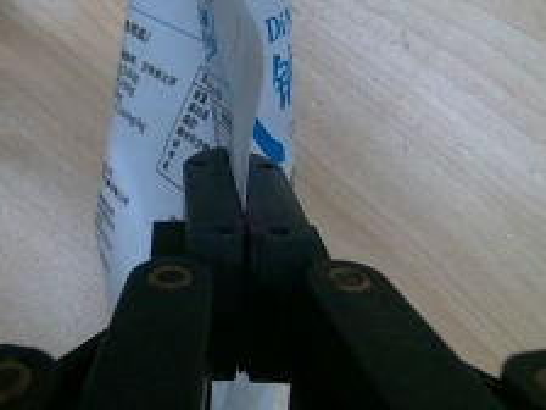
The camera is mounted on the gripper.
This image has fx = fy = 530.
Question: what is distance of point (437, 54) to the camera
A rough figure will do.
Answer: Approximately 23 cm.

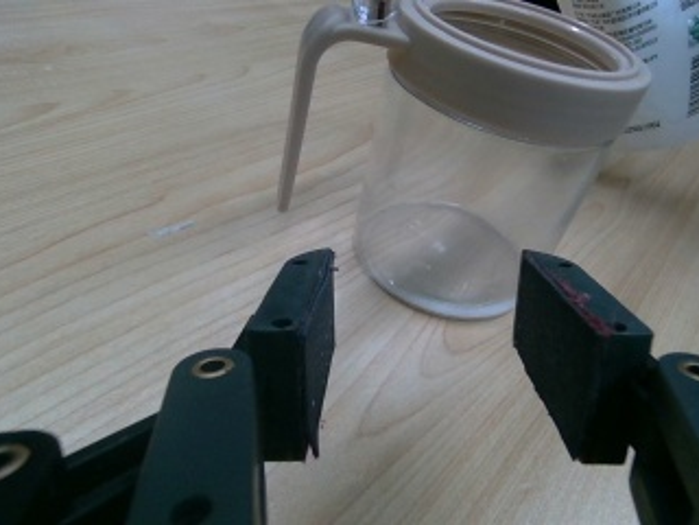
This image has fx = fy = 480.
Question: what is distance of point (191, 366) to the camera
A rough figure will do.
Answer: Approximately 7 cm.

